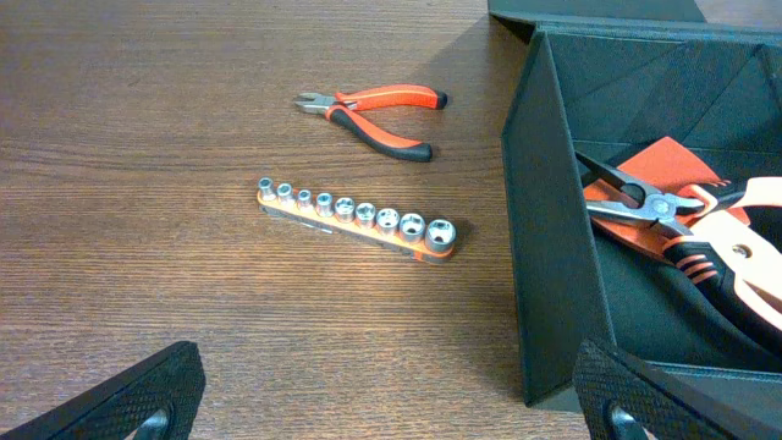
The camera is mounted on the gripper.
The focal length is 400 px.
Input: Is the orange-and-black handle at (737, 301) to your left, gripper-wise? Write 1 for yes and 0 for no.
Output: 0
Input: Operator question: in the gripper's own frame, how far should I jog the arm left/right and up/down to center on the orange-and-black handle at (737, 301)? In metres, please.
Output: Right 0.175 m and down 0.051 m.
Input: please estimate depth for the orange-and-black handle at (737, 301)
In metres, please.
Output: About 0.197 m.
